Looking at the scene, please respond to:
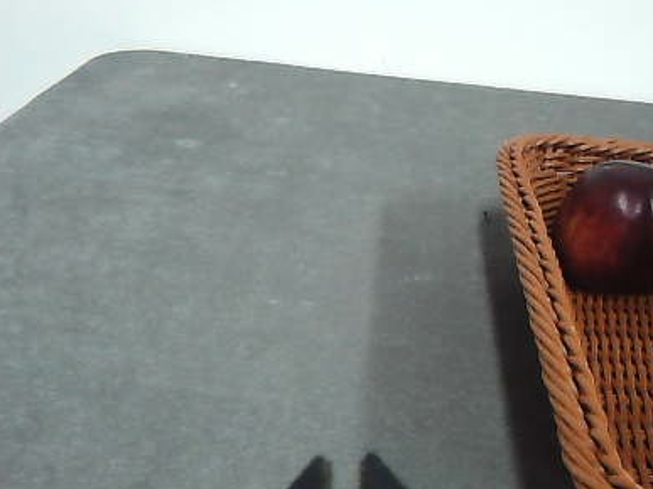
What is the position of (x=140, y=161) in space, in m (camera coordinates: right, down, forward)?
(-0.122, -0.055, 0.514)

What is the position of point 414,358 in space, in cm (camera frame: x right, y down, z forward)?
(4.0, 5.2, 34.4)

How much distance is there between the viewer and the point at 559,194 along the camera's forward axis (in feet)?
1.380

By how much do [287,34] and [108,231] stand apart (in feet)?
1.167

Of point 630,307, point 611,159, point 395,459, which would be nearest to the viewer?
point 395,459

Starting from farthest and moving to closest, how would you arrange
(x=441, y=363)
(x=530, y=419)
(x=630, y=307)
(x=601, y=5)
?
(x=601, y=5) → (x=630, y=307) → (x=441, y=363) → (x=530, y=419)

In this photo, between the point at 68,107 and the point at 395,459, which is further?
the point at 68,107

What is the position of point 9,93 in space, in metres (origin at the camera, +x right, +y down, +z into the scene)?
(-0.302, -0.143, 0.755)

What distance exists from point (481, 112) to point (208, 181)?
27.1 centimetres

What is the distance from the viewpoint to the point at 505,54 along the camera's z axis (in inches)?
28.03

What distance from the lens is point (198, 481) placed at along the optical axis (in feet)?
0.887

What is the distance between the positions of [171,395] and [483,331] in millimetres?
151

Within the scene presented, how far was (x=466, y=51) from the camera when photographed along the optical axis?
0.713 metres

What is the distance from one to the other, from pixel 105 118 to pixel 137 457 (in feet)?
1.191

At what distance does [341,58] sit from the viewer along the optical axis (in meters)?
0.725

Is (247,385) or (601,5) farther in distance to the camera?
(601,5)

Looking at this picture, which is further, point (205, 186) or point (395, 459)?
point (205, 186)

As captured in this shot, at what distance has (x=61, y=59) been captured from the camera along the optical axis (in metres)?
0.737

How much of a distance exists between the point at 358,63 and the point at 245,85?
115 mm

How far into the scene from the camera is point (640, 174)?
370 mm

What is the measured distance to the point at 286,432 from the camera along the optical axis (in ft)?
0.970

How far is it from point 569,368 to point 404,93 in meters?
0.473

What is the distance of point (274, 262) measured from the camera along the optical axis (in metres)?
0.411
